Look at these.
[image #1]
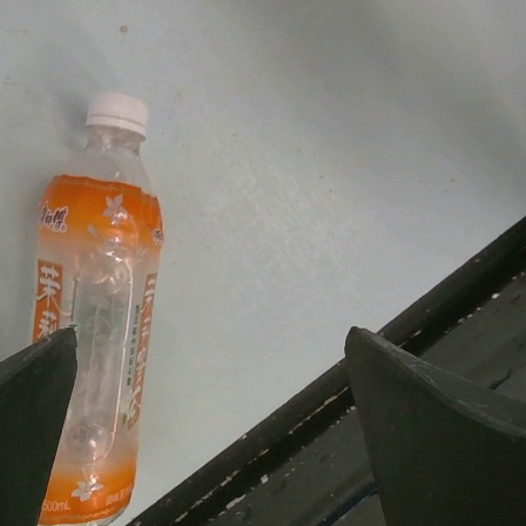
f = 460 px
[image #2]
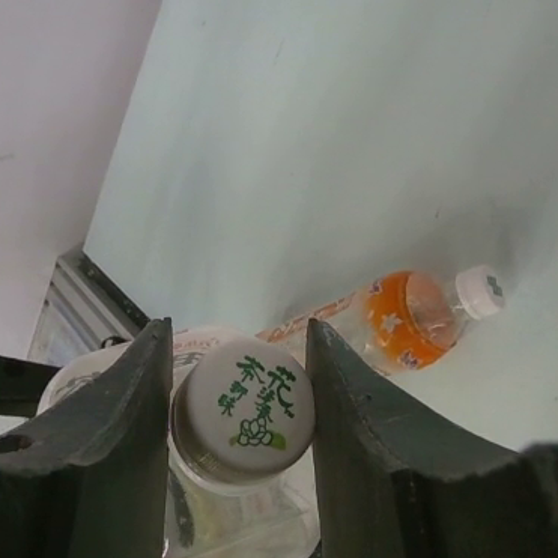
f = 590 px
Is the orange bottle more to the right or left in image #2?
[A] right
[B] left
A
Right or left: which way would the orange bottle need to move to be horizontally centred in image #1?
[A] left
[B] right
B
